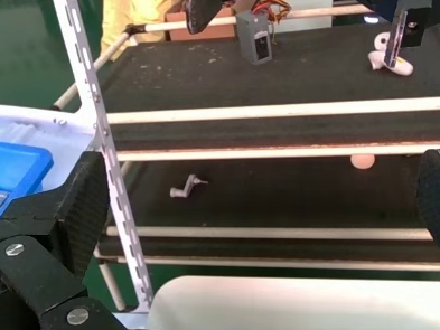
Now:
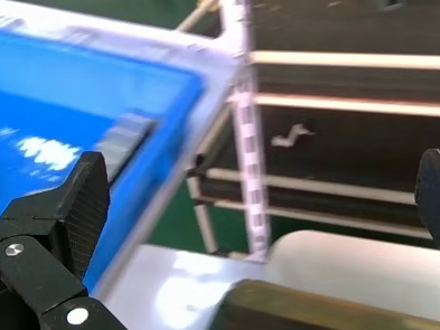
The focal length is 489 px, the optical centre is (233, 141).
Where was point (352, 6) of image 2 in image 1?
[228, 61]
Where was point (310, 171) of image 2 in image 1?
[206, 218]
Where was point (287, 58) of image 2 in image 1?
[166, 116]
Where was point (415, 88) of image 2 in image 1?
[282, 134]
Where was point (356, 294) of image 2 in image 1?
[228, 329]
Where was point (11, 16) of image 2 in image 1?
out of view
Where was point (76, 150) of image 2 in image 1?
out of view
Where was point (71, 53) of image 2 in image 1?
out of view
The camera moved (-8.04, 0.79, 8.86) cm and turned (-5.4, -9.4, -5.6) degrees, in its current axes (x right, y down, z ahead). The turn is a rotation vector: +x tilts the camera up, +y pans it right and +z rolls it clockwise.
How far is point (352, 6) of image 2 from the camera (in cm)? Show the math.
Match in image 1: (228, 61)
Lens distortion: small
Without the rotation = (228, 61) rotated by (5.4, 9.4, 5.6) degrees = (320, 15)
Disparity in x = 320 - 352 = -32 px
Pixels from centre = 320 - 233 = 87 px
Depth = (focal length × move right - pixels from centre × move ahead) / disparity = (489 × (-8.04) - 87 × 8.86) / (-32) = (-3931.56 - 770.82) / (-32) = -4702.38 / (-32) = 146.9 cm
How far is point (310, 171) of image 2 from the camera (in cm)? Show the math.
Match in image 1: (206, 218)
Lens distortion: small
Without the rotation = (206, 218) rotated by (5.4, 9.4, 5.6) degrees = (281, 172)
Disparity in x = 281 - 310 = -29 px
Pixels from centre = 281 - 233 = 48 px
Depth = (focal length × move right - pixels from centre × move ahead) / disparity = (489 × (-8.04) - 48 × 8.86) / (-29) = (-3931.56 - 425.28) / (-29) = -4356.84 / (-29) = 150.2 cm
